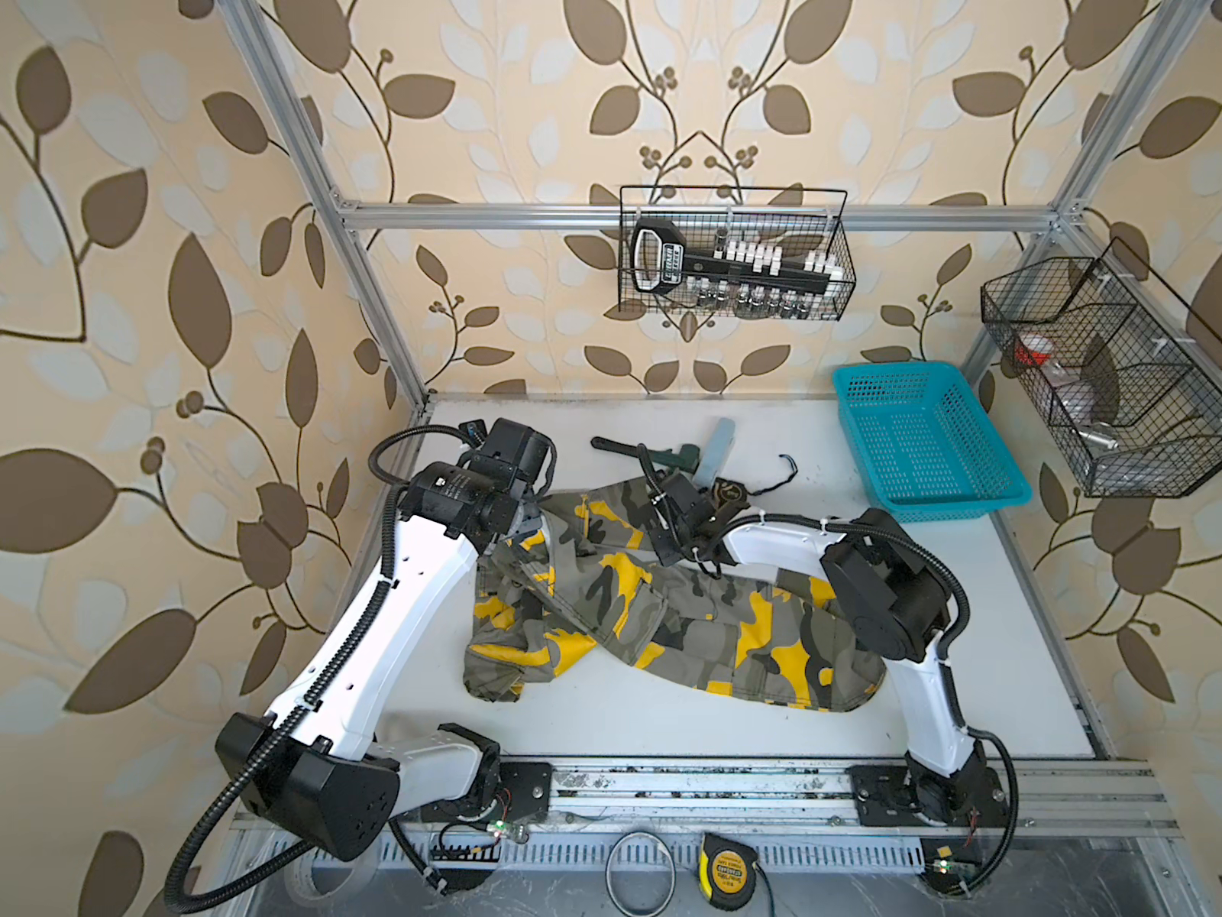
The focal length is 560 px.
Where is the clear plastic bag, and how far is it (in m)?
(1084, 406), 0.814 m
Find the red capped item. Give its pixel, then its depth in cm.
(1036, 349), 82.1 cm
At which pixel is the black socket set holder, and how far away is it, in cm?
(663, 256), 85.9 cm
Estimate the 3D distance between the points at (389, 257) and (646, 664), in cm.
83.3
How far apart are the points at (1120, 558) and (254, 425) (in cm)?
126.5
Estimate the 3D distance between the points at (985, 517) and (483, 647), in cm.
90.0
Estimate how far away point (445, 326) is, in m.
1.123
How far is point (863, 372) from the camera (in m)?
1.176
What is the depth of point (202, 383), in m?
0.692
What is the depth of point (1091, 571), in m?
0.889
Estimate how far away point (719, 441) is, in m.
1.109
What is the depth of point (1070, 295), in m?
0.871
